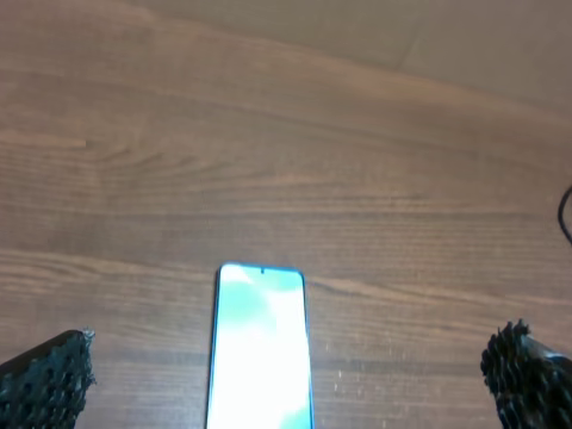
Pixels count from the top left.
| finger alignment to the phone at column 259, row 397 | 0.5 inches to the left, then 6.8 inches down |
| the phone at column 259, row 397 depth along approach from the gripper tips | 4.9 inches |
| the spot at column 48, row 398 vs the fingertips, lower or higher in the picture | lower |
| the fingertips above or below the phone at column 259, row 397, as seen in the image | above |
